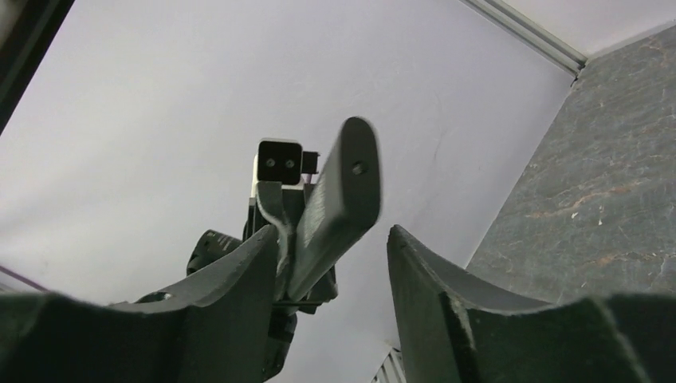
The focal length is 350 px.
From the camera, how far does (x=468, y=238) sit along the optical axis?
74.7 centimetres

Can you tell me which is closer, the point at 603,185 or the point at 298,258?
the point at 298,258

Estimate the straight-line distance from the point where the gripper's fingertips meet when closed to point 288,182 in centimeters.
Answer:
18.6

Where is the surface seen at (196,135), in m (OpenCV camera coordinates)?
(-0.286, -0.118, 0.704)

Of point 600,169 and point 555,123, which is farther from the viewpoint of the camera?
point 555,123

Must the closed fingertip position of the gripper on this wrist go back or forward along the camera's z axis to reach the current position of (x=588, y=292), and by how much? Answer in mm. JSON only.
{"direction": "forward", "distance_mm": 245}

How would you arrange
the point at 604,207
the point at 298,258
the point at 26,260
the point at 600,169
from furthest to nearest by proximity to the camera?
the point at 26,260, the point at 600,169, the point at 604,207, the point at 298,258

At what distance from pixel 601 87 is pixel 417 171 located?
0.34 meters

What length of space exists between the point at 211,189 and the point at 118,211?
197 mm

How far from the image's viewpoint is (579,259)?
0.43 m

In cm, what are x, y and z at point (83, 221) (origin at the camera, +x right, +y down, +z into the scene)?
(-52.1, 5.9, 70.4)

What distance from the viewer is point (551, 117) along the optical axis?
0.74 meters

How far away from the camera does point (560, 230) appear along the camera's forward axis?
488mm

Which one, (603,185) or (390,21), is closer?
(603,185)

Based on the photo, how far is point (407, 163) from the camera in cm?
73.2

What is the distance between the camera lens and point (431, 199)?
0.74 m

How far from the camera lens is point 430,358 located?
78mm

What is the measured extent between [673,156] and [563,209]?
5.48 inches

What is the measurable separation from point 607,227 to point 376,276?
0.43 meters

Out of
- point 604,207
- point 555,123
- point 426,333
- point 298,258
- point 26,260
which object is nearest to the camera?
point 426,333

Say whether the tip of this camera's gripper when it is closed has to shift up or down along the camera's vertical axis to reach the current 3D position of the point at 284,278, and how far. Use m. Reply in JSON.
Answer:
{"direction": "down", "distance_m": 0.039}

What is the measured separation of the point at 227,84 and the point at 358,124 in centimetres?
65.8

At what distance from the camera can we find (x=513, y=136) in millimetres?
739

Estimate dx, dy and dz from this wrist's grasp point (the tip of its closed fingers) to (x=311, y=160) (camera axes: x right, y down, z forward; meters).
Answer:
(-0.023, -0.048, 0.187)

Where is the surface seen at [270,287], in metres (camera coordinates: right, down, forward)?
(-0.023, 0.034, 0.123)

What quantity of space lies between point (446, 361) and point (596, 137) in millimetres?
601

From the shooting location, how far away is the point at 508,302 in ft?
0.22
